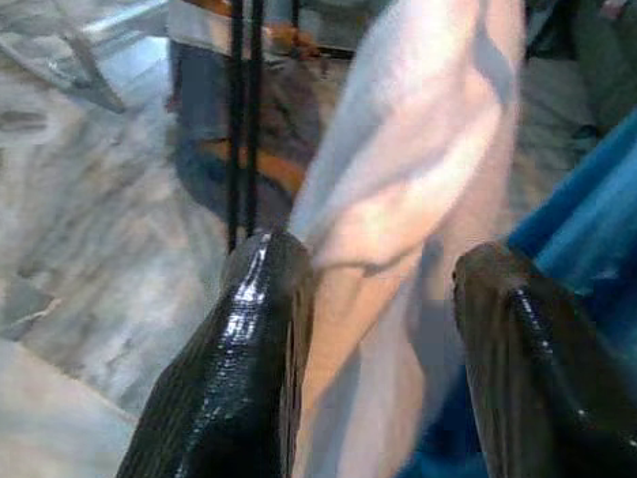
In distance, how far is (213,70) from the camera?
906 mm

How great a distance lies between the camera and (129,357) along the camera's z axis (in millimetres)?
878

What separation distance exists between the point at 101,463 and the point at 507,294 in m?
0.841

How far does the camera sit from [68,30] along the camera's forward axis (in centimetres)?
106.6

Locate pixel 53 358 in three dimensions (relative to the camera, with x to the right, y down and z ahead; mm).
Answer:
(-413, 187, 871)

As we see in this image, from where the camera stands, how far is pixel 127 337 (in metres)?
0.898

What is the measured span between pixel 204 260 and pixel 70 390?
299mm

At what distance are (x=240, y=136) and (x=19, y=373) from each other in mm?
506

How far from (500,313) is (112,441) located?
843 millimetres

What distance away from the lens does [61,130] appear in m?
1.179

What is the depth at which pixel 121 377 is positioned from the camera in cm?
85.8

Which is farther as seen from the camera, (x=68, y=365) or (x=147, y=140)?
(x=147, y=140)

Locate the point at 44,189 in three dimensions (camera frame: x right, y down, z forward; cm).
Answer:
(-52.3, -9.3, 107.4)

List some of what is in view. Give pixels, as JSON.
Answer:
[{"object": "white cloth", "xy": [403, 200]}]

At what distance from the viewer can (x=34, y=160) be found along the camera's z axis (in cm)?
111.9

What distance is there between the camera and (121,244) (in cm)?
100.7

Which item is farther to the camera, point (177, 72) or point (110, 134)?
point (110, 134)
